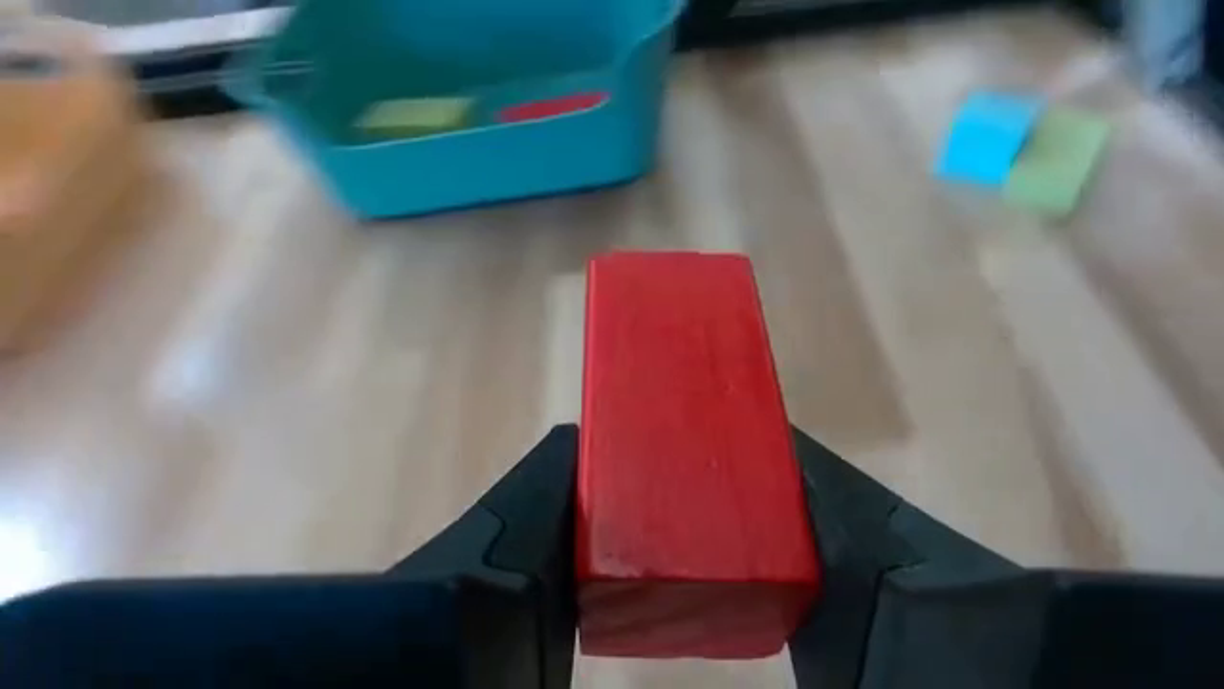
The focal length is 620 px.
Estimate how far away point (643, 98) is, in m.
0.28
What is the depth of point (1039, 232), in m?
0.27
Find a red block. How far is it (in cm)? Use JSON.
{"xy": [699, 571], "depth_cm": 7.5}
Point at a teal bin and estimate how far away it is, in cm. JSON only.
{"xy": [549, 66], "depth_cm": 39.0}
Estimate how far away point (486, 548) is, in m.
0.06
